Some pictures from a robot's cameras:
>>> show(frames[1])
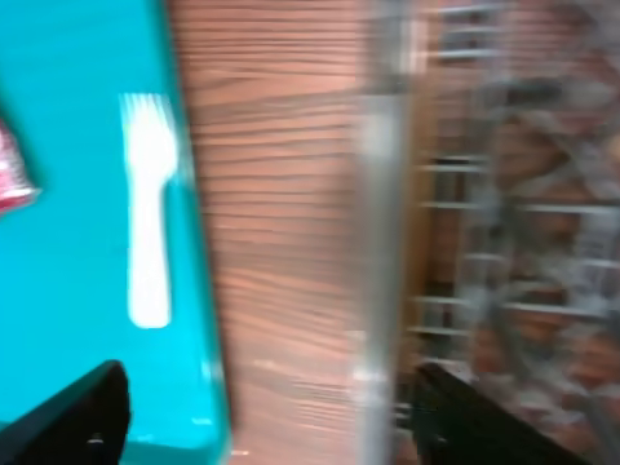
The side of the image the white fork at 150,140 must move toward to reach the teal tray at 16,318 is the left.
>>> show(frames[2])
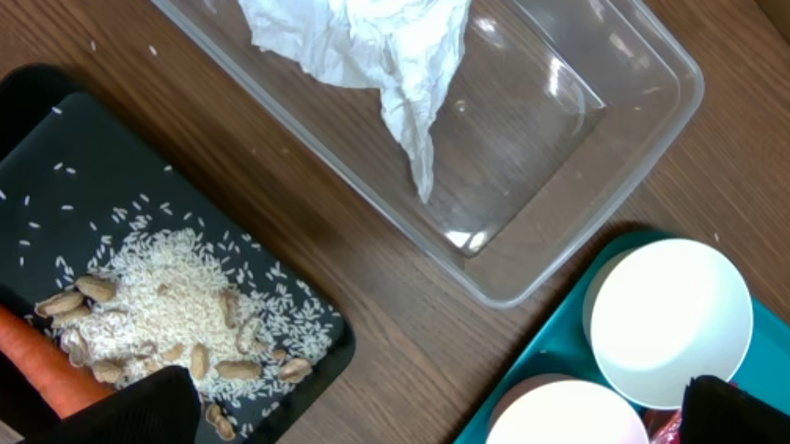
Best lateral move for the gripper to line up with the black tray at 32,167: left.
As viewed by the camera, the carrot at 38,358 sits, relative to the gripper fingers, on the left.
